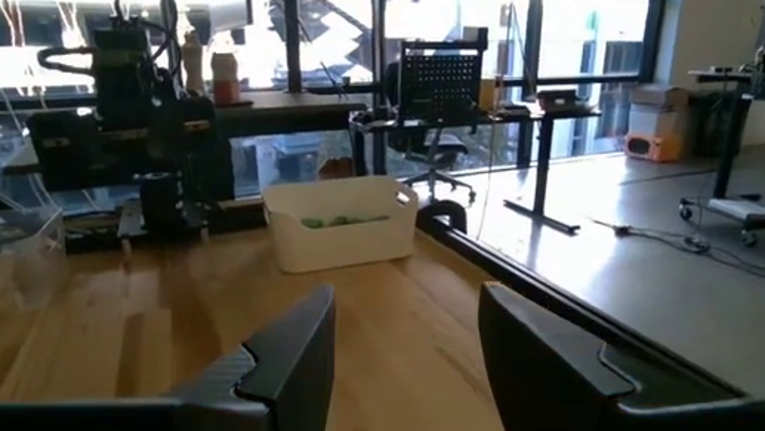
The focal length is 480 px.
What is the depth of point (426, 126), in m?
2.50
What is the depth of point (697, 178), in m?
4.41
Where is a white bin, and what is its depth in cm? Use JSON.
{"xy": [314, 249], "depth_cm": 59.5}
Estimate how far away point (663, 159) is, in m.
5.08
